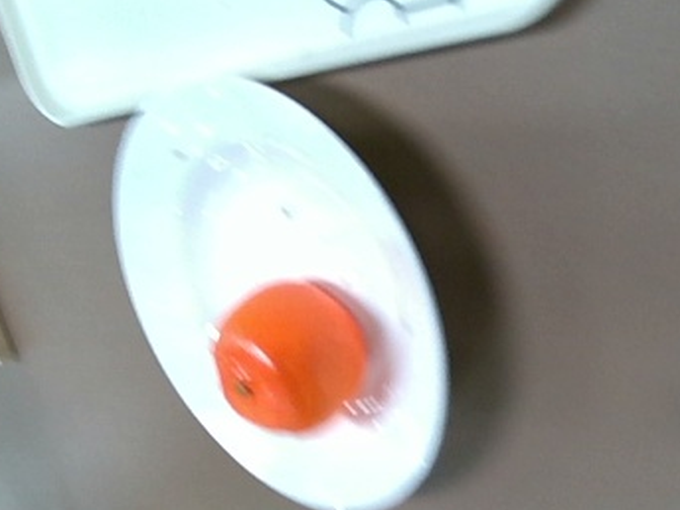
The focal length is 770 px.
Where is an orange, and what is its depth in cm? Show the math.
Location: (291, 350)
Endpoints: (230, 404), (349, 309)
Span in pixels = √((349 - 230)² + (404 - 309)²) = 152 px
True span ≈ 7.1 cm
Depth = focal length · true span / span in pixels = 770 · 7.1 / 152 = 36.0 cm
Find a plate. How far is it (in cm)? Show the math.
Location: (238, 192)
Endpoints: (180, 90), (388, 507)
Span in pixels = √((388 - 180)² + (507 - 90)²) = 466 px
True span ≈ 21.3 cm
Depth = focal length · true span / span in pixels = 770 · 21.3 / 466 = 35.2 cm
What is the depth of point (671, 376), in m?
0.282
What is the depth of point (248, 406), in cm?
35.2
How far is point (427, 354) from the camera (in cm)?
31.2
